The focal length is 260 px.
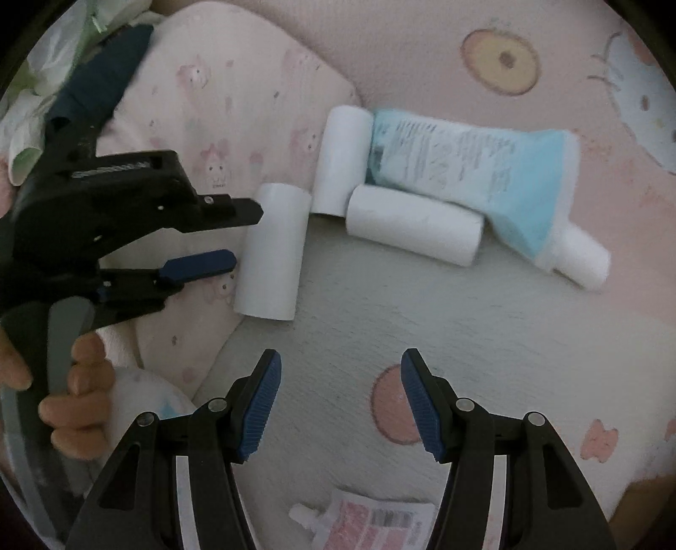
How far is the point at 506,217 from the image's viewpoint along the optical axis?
146 millimetres

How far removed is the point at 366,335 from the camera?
7.42 inches

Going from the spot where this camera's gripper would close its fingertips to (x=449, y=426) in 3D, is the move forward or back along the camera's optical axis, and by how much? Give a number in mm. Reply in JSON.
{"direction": "back", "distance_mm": 63}

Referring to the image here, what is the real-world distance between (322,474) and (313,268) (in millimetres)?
165

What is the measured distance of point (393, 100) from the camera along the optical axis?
207 millimetres

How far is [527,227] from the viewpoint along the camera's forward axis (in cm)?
13.8

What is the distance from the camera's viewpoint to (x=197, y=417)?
6.5 centimetres

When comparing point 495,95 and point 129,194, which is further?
point 495,95

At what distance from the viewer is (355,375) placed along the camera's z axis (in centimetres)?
17.9

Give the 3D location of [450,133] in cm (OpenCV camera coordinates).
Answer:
(8.6, -11.5, 16.4)

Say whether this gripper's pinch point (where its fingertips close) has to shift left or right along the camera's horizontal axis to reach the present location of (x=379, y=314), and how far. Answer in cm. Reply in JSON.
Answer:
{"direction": "right", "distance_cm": 2.9}

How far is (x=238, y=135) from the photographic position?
6.88 inches

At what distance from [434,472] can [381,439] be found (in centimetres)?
4.8

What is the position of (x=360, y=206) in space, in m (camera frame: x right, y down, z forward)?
(0.016, -0.057, 0.190)

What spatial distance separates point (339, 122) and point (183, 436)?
0.23 m

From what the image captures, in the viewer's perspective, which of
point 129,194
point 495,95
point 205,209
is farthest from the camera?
point 495,95

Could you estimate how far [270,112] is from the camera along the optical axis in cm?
18.0

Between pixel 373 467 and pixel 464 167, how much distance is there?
8.70 inches

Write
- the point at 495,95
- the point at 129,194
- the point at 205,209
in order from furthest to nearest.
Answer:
the point at 495,95 → the point at 205,209 → the point at 129,194

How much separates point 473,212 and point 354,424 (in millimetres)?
172

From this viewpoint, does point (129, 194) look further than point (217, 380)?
No

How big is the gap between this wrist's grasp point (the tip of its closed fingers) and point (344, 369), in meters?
0.06

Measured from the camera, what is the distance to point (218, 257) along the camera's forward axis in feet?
0.58

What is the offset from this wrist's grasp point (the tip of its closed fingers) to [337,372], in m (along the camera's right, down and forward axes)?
(-0.002, 0.029, 0.054)

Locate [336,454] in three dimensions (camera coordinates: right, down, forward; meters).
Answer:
(-0.001, 0.123, 0.158)

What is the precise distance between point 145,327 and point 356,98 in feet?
0.91
